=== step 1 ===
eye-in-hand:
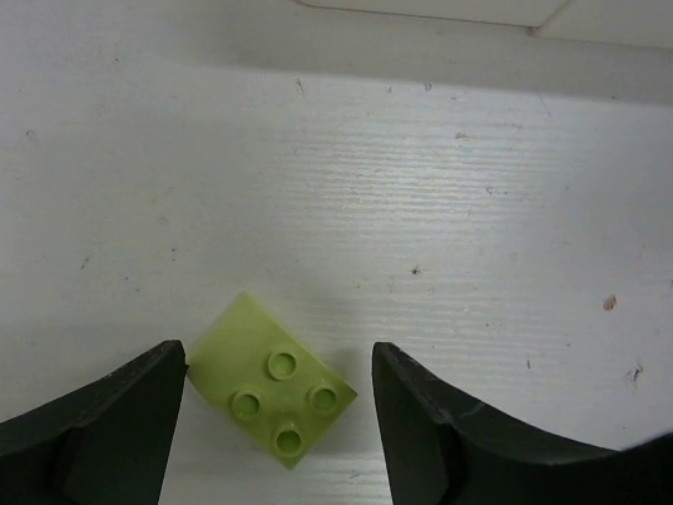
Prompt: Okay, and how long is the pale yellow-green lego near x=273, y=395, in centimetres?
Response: 4.8

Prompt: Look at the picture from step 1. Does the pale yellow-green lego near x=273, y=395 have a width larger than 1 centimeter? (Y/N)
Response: Y.

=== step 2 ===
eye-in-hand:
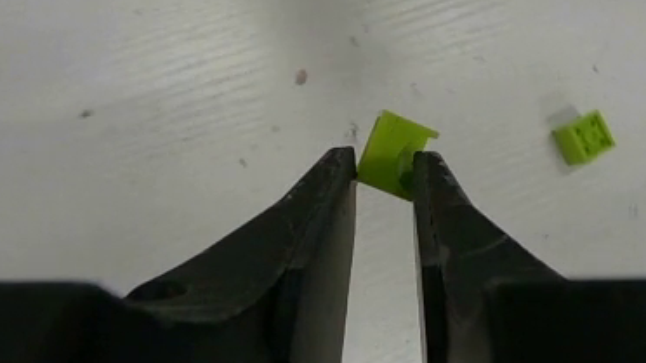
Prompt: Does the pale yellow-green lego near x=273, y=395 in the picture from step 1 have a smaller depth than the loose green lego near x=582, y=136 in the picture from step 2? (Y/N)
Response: Y.

